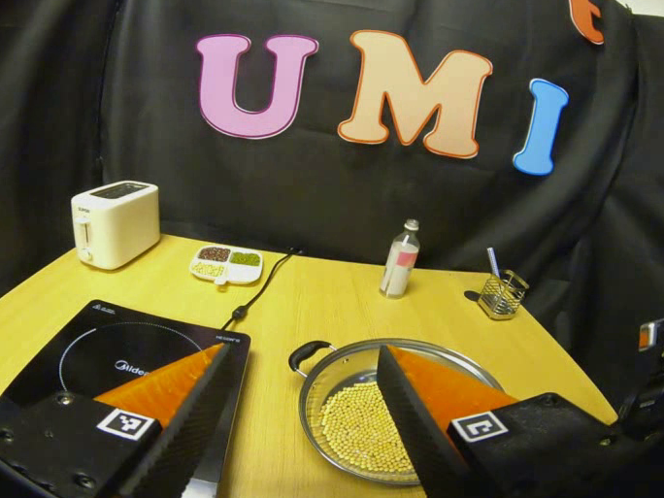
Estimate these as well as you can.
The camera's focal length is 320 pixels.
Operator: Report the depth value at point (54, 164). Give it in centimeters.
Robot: Close to 48.5 centimeters.
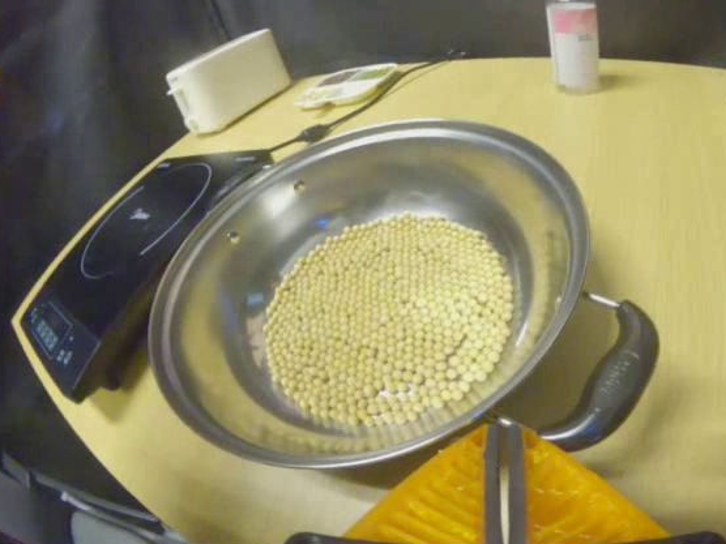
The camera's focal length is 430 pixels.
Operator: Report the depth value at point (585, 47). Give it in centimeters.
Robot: Close to 37.7 centimeters.
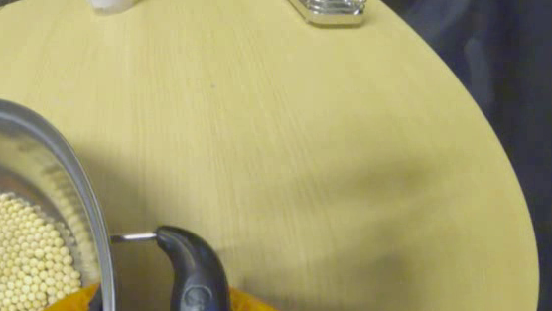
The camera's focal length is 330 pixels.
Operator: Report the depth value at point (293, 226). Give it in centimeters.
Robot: Close to 20.4 centimeters.
